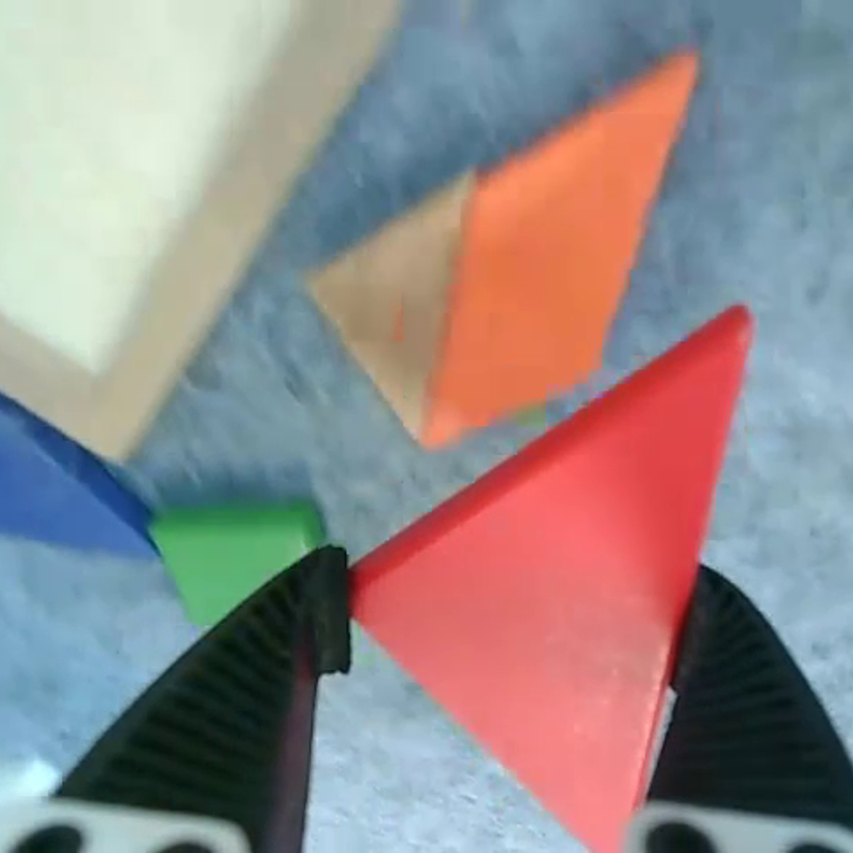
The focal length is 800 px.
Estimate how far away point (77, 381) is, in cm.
15.2
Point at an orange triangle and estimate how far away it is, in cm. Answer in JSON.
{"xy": [557, 221], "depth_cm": 11.8}
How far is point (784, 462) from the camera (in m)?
0.14
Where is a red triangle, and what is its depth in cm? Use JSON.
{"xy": [532, 599], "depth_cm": 11.2}
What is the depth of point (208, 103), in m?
0.12
